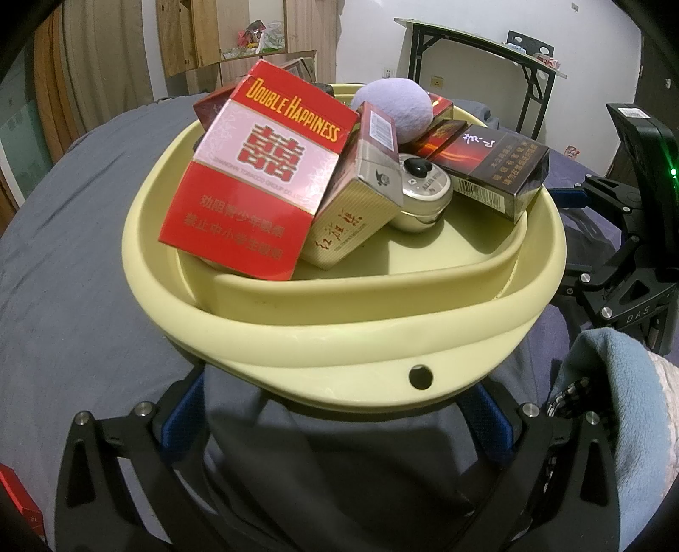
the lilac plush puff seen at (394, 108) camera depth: 5.1 inches.
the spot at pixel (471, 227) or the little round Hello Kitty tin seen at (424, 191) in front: The little round Hello Kitty tin seen at (424, 191).
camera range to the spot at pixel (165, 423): 2.4 inches.
